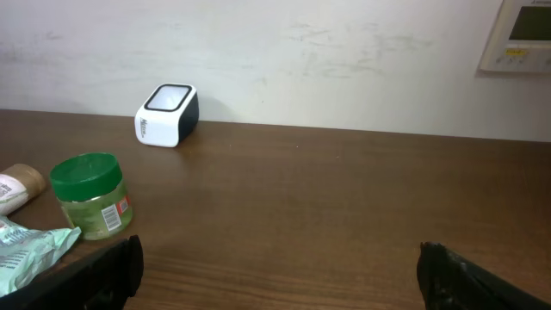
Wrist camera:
If air were blown at the printed barcode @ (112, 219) from the outside inward toward the photo's middle, which way would the printed barcode be pushed, left or right? -> Right
If only the right half of the picture were kept, would the printed barcode be cropped out? -> Yes
Does the green lid fall inside the left half of the frame? -> Yes
Within the frame, could more equal-width items be lined up side by side to the left of the green lid than to its right? -> No
